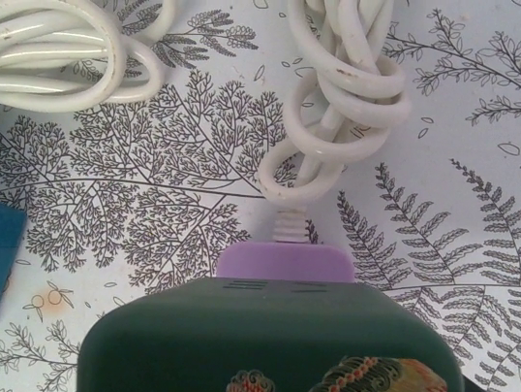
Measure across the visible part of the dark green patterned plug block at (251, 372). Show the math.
Physical size ≈ 5.6 cm
Edges: (77, 372), (459, 372)
Apparent size = 459 − 77 = 382 px
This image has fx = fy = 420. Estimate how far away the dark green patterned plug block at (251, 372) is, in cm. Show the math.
Distance from the camera = focal length × physical size ÷ apparent size = 420 × 5.6 ÷ 382 = 6.2 cm
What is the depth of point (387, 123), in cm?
14.3
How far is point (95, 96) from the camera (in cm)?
16.7
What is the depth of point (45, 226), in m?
0.193
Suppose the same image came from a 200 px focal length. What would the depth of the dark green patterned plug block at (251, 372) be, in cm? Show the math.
Distance from the camera = focal length × physical size ÷ apparent size = 200 × 5.6 ÷ 382 = 2.9 cm
